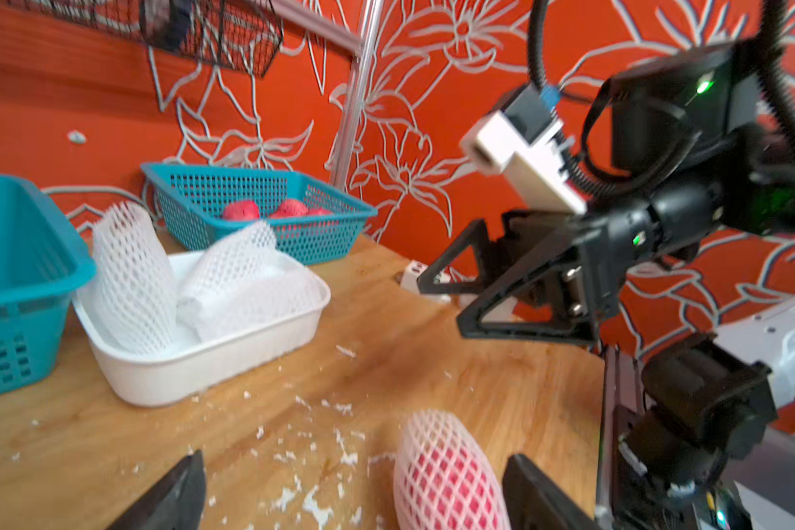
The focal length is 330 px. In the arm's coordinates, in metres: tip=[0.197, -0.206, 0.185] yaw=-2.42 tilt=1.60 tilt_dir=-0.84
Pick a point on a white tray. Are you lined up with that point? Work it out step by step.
White tray: at (152, 380)
Spot straight below the gripper: below the image
Error right in the image ~ -0.142 m
Error up in the image ~ 0.148 m
Image right, in the arm's axes = (cos(yaw), sin(yaw)) = (cos(-2.42), sin(-2.42)) = (-0.751, -0.661)
Image up, in the arm's axes = (-sin(yaw), cos(yaw)) = (0.661, -0.751)
Move = error right * image right + error up * image up = -0.142 * (-0.751, -0.661) + 0.148 * (0.661, -0.751) = (0.204, -0.017) m
Target = tip + move = (0.197, -0.206) + (0.204, -0.017) = (0.401, -0.223) m
Distance to move = sqrt(0.204**2 + (-0.017)**2) = 0.205 m
Lined up (within 0.02 m)? 0.205 >= 0.02, so no
